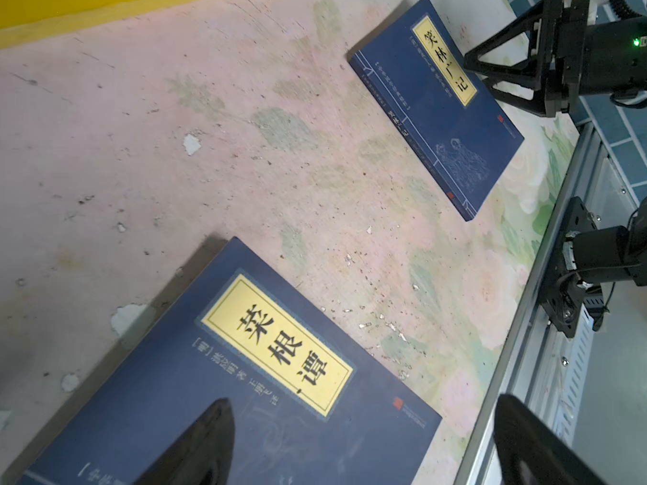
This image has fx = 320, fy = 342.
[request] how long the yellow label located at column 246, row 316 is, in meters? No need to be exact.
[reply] 0.09
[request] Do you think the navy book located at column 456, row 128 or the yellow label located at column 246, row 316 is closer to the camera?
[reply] yellow label
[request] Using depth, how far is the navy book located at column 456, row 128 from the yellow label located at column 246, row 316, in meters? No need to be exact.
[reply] 0.27
